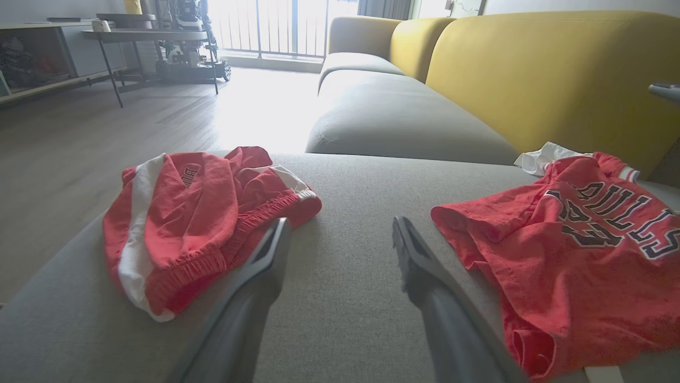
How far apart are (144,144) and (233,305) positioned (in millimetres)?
1580

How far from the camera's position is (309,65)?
3284 millimetres

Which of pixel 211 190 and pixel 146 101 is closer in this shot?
pixel 211 190

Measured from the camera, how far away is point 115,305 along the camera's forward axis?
0.665ft

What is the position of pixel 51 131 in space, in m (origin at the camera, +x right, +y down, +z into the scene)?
(-1.597, -0.288, 1.369)

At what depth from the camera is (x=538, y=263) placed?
0.225 m

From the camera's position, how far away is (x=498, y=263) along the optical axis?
0.740ft

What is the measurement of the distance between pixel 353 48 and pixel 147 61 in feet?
6.319

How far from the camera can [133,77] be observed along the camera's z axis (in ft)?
7.474

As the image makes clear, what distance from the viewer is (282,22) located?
10.626ft

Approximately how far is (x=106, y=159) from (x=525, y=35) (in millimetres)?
1701

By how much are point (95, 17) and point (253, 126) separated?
1.974m

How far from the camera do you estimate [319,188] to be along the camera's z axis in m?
0.357

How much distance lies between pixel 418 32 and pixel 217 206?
71.05 inches

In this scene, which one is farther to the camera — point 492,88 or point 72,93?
point 72,93

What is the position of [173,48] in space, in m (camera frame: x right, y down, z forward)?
(-1.539, -1.260, 2.384)

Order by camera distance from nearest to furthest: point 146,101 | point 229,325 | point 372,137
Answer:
point 229,325, point 372,137, point 146,101

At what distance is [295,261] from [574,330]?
233 mm

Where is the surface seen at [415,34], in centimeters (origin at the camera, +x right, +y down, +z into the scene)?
(50.5, -97.5, 168.6)

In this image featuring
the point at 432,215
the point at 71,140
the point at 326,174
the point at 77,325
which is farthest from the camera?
the point at 71,140

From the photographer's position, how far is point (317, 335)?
19.4 centimetres

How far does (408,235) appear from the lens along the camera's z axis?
9.0 cm

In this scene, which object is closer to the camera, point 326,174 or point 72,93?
point 326,174
